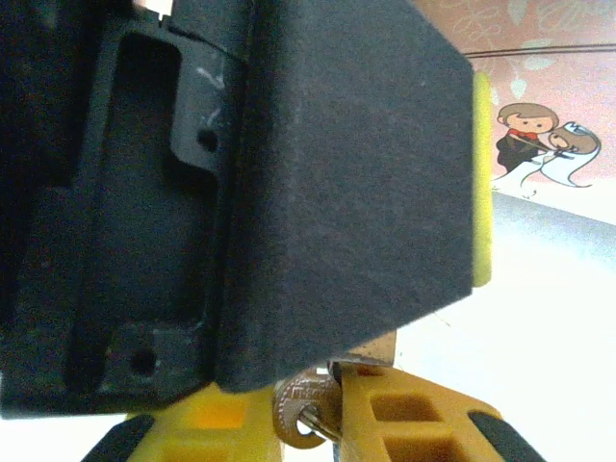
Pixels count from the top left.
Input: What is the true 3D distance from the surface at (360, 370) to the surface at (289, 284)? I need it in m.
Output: 0.047 metres.
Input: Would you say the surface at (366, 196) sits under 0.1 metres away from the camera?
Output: Yes.
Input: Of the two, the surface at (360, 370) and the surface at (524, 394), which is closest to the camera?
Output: The surface at (360, 370).
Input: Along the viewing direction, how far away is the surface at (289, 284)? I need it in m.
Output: 0.042 metres.
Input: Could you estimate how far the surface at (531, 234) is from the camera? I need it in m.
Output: 0.139 metres.
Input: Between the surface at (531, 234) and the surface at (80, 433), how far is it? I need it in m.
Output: 0.204 metres.
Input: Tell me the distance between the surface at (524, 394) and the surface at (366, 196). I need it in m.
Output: 0.111 metres.
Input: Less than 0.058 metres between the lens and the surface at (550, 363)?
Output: No.
